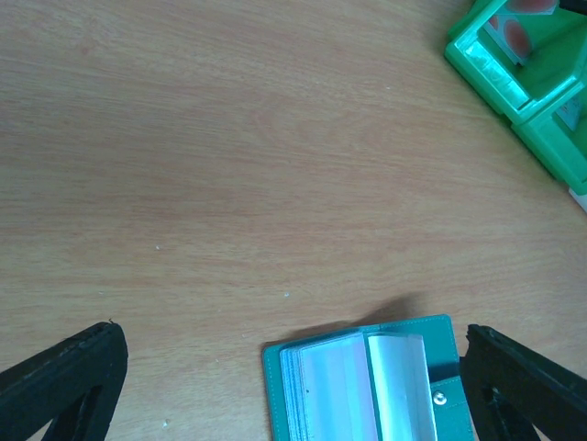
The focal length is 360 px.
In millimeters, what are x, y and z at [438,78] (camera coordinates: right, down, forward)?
(163, -153, 393)

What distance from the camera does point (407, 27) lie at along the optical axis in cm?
38.8

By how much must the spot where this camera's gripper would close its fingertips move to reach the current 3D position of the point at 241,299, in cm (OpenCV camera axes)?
(-3.6, 2.5, 16.3)

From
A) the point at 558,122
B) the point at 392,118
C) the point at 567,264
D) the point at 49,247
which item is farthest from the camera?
the point at 558,122

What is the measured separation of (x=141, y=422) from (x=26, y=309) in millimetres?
96

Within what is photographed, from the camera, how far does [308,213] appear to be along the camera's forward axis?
0.293m

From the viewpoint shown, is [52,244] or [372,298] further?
[372,298]

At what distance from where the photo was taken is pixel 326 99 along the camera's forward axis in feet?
1.062

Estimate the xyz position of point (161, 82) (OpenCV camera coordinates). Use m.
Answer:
(-0.095, -0.100, 0.264)

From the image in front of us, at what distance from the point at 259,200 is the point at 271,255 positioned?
0.142ft

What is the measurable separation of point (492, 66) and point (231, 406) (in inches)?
15.75

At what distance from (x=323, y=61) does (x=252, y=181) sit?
141 millimetres

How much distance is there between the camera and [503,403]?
3.17 inches

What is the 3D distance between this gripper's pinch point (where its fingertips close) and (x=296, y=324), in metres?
0.182

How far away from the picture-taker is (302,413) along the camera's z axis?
0.243 metres

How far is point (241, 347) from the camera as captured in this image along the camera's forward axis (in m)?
0.252

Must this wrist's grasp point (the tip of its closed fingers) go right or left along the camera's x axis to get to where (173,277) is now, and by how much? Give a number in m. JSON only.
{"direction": "left", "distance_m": 0.079}

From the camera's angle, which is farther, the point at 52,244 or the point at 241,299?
the point at 241,299

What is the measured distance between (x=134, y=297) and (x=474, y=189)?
34.5 cm

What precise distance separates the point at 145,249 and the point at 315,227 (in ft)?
0.429

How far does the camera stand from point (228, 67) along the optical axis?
28.9 cm

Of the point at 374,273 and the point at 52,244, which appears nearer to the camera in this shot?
the point at 52,244

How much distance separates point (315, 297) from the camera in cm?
28.2

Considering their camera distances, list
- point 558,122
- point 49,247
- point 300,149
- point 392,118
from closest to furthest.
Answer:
1. point 49,247
2. point 300,149
3. point 392,118
4. point 558,122

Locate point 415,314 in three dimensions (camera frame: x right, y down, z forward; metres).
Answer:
(0.112, 0.086, 0.319)

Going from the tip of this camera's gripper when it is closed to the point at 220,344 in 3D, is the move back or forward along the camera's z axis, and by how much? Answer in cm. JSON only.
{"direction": "forward", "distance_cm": 15.1}

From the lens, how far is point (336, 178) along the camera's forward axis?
31.1 centimetres
